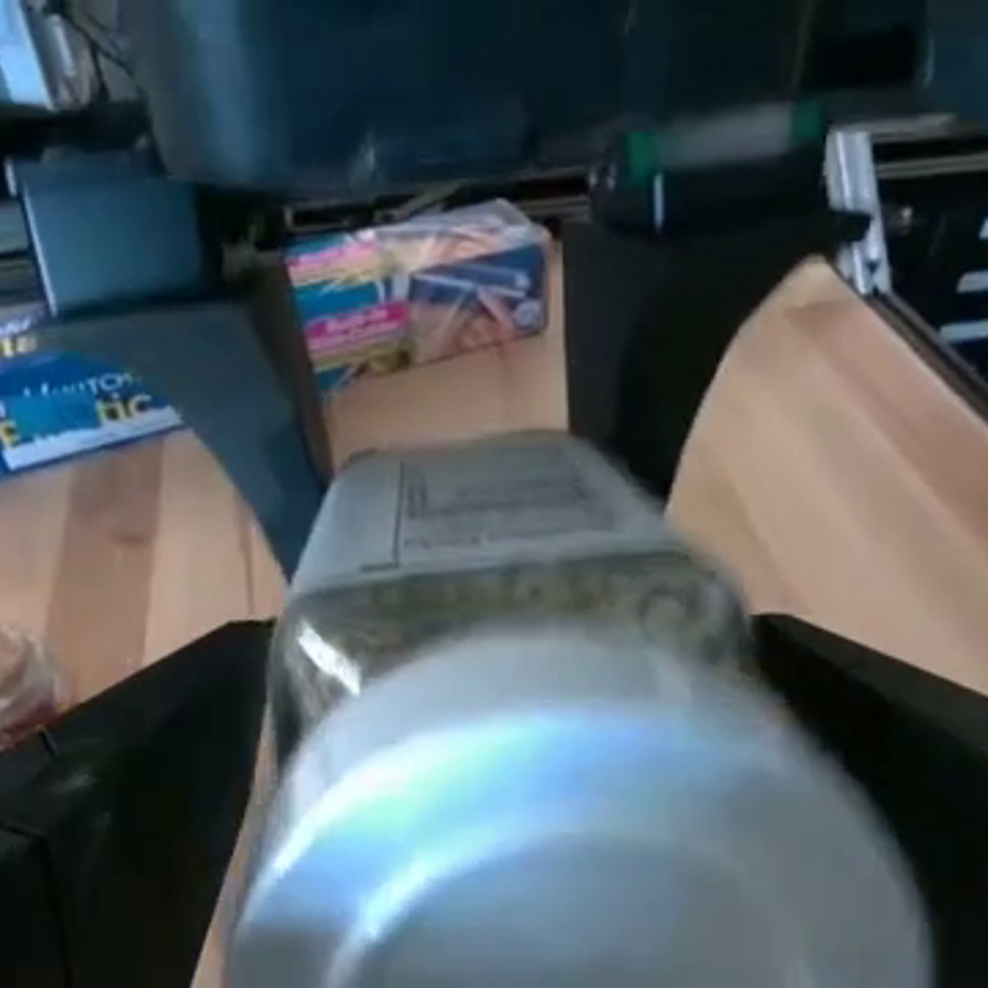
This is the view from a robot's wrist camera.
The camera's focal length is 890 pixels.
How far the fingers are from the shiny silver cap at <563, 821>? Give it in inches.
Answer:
My estimate: 2.2 in.
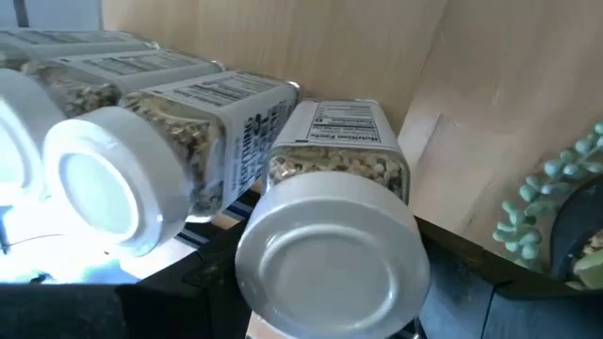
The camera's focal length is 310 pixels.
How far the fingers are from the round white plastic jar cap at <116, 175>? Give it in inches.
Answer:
My estimate: 2.7 in.
